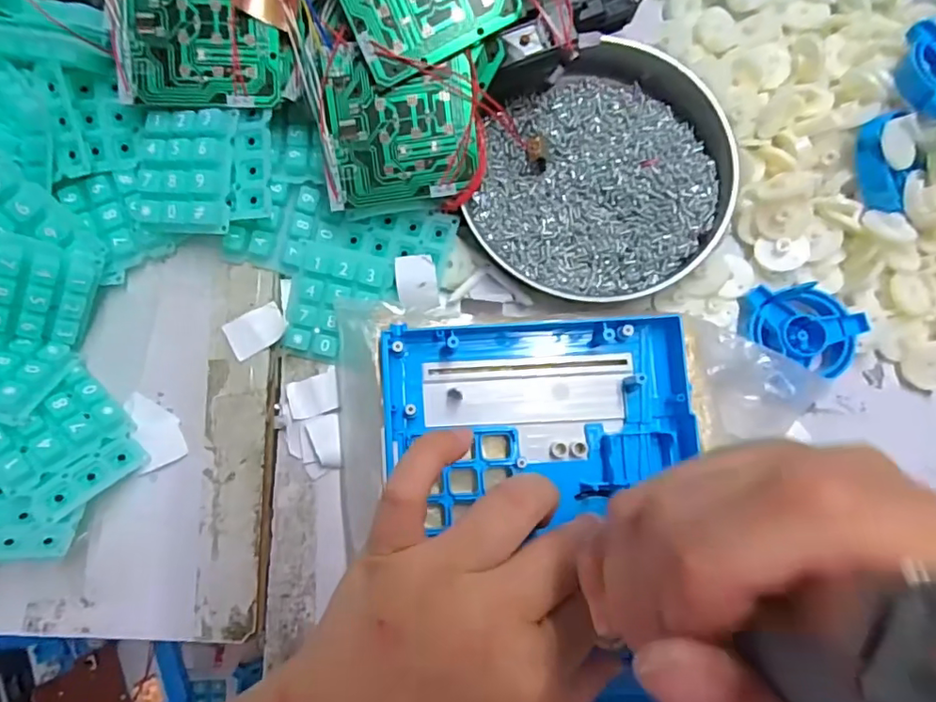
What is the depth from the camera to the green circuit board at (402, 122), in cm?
26.7
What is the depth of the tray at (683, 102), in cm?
29.3
